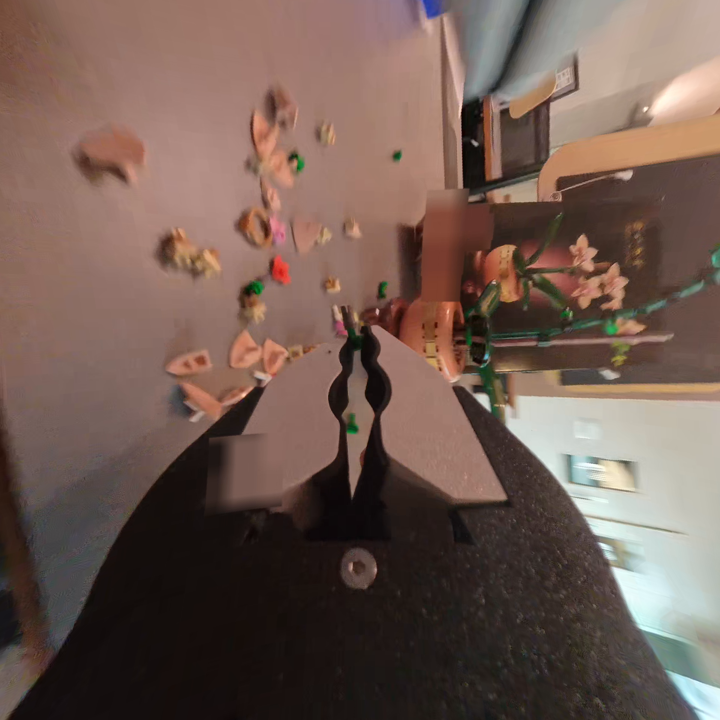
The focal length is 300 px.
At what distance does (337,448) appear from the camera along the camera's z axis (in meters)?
0.07

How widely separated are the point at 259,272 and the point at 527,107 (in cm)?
217.8

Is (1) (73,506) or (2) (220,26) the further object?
(2) (220,26)

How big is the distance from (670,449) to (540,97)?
167.83 inches

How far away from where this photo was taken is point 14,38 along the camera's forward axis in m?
0.08

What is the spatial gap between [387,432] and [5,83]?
0.14 metres

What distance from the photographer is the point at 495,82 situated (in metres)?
0.10

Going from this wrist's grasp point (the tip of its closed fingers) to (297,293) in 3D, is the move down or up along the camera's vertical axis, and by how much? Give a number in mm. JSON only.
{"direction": "up", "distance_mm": 31}

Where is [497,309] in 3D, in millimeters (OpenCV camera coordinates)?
(154, -56, 339)

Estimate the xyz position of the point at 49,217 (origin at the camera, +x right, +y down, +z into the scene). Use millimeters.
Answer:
(-93, -43, 90)

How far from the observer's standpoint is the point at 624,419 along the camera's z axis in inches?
151.00

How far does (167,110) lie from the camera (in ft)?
0.40

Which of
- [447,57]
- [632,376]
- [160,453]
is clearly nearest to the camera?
[160,453]

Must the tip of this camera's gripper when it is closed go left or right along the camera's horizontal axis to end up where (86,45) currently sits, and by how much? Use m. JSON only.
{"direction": "left", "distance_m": 0.087}

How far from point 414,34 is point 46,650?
0.62 m

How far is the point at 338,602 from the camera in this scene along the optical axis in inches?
1.79

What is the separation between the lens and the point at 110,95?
0.10 metres

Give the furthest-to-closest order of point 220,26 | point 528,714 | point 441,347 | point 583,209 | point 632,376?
point 632,376 → point 583,209 → point 441,347 → point 220,26 → point 528,714

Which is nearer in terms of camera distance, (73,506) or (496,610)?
(496,610)

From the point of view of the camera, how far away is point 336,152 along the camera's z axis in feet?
0.76

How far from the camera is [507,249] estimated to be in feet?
1.10

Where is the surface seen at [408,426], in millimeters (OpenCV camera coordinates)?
(13, 18, 80)

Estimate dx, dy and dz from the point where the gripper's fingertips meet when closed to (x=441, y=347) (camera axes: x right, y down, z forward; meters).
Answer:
(0.065, 0.001, 0.090)

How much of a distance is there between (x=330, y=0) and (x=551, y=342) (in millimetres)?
300

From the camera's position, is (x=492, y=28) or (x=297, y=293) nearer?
(x=492, y=28)

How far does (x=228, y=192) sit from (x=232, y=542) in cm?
15.1

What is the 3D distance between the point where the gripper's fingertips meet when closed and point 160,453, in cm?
9.3
